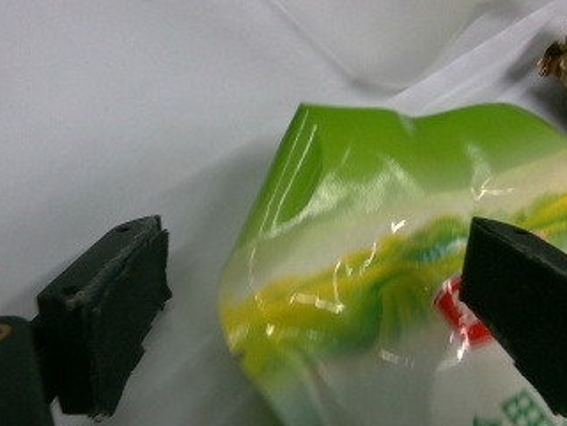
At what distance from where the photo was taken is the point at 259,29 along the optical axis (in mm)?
166

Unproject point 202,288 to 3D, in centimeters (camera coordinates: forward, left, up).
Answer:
(10.9, 2.3, -2.1)

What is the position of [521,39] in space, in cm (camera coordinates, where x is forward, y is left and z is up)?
(22.2, -13.8, 10.0)

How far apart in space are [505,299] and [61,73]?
0.147 metres

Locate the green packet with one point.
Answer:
(401, 267)

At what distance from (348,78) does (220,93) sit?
0.057 m

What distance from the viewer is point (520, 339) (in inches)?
3.07

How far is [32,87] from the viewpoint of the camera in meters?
0.124

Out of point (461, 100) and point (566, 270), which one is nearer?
point (566, 270)

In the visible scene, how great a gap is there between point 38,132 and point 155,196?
0.041m

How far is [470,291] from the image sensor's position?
9.2 centimetres

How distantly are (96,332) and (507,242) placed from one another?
3.20 inches

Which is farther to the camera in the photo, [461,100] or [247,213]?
[461,100]

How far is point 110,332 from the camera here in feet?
0.215

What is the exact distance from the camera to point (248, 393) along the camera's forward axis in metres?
0.093

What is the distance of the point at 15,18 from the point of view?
5.33 inches

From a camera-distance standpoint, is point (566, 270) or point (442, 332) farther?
point (442, 332)

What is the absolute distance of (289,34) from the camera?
0.168 meters
